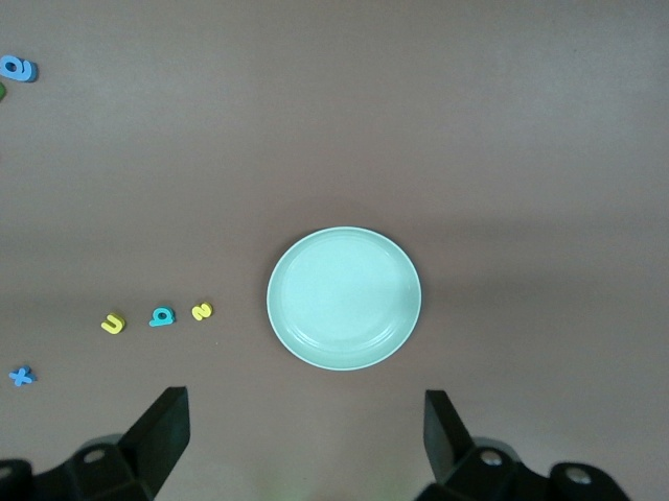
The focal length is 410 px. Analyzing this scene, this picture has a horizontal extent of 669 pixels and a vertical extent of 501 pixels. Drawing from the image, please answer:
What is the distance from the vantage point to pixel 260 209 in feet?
1.672

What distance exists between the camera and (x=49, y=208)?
50.0 cm

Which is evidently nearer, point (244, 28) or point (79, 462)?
point (79, 462)

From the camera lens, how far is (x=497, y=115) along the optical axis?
488 millimetres

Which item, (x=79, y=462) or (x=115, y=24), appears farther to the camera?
(x=115, y=24)

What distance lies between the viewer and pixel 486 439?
612mm

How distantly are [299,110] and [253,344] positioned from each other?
0.317m

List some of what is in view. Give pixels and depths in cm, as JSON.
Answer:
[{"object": "green plate", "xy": [343, 299], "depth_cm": 54.3}]

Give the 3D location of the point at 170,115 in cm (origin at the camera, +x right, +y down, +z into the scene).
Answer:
(-19.6, -16.2, 47.5)

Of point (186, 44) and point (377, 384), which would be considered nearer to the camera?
point (186, 44)

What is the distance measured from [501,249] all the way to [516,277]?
4.6 centimetres

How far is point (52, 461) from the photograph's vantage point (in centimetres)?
60.2

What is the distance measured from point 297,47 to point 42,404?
0.601m

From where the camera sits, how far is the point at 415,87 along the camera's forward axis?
1.563 feet

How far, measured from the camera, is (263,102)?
47.5 cm

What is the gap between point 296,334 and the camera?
0.548m

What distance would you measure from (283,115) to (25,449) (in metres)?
0.614

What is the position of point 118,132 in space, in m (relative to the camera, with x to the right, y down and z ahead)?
(-0.260, -0.144, 0.479)
